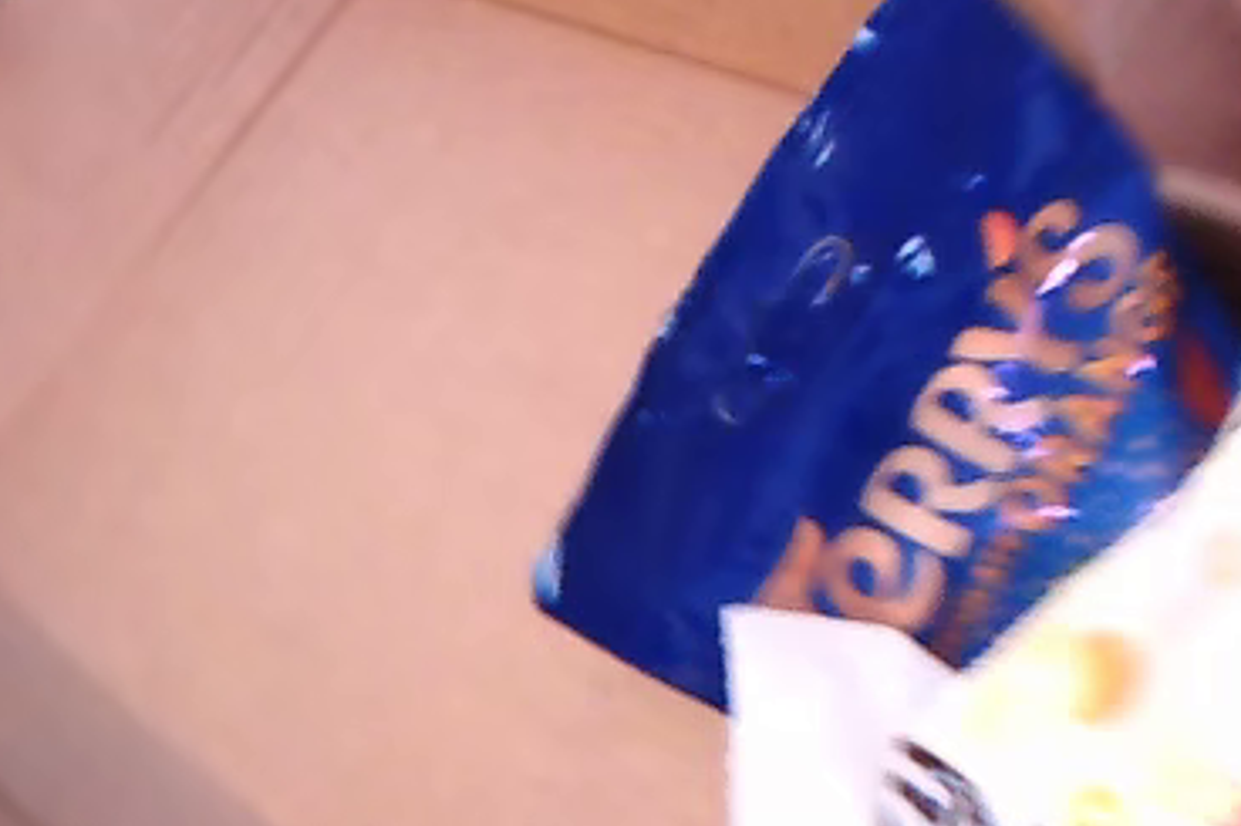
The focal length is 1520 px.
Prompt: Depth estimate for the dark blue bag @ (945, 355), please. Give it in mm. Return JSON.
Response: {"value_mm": 221}

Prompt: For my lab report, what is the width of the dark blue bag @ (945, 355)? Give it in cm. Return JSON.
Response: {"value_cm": 7.0}

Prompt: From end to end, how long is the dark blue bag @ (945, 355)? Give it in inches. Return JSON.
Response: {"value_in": 4.1}

